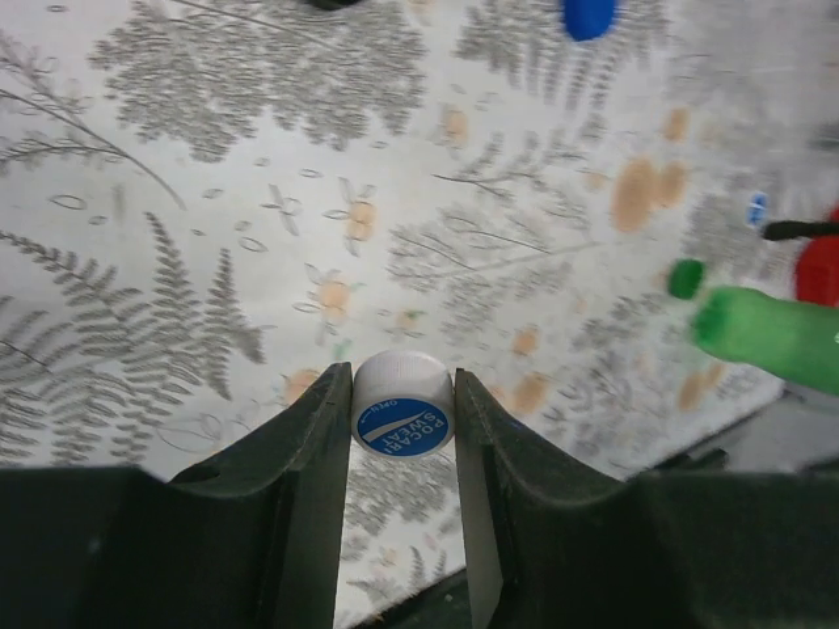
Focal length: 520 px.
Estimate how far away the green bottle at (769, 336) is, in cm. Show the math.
Physical size ≈ 5.4 cm
Edges: (762, 368), (779, 299)
Apparent size = sqrt((779 - 762)^2 + (368 - 299)^2) = 71 px
Distance from the camera = focal length * physical size / apparent size = 520 * 5.4 / 71 = 39.5 cm
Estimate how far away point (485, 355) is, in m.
0.287
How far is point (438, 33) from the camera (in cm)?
21.3
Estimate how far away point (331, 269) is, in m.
0.216
